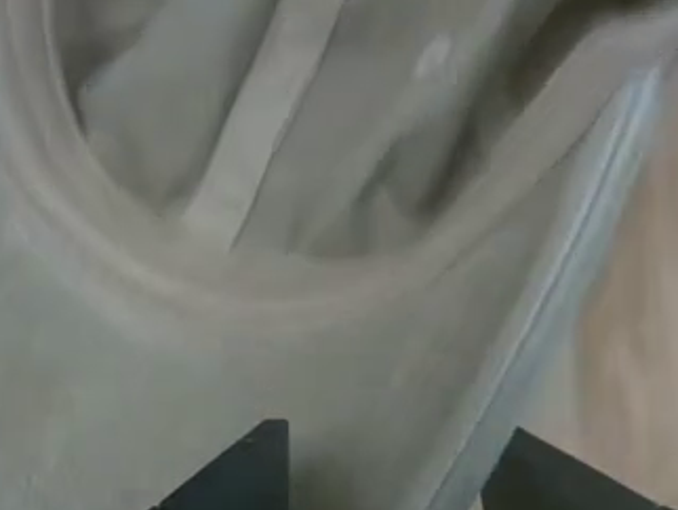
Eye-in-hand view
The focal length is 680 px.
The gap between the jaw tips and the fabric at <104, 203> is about 8.2 cm.
